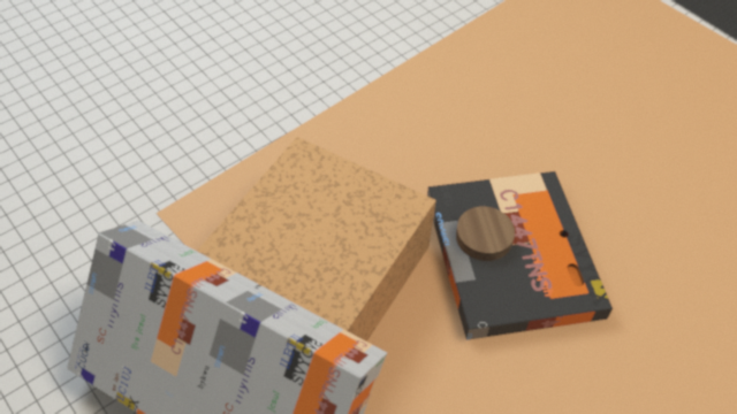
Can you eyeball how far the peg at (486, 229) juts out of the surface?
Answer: about 8 mm
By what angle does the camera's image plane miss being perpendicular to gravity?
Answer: about 38 degrees
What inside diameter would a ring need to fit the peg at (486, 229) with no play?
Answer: about 30 mm
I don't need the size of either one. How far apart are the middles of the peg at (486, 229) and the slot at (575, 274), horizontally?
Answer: about 51 mm
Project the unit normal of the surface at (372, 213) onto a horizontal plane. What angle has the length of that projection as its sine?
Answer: about 0 degrees
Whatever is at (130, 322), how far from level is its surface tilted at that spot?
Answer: about 54 degrees
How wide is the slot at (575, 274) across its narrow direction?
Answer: about 6 mm
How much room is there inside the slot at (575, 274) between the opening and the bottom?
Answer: about 3 mm
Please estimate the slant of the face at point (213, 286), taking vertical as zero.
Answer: about 54 degrees
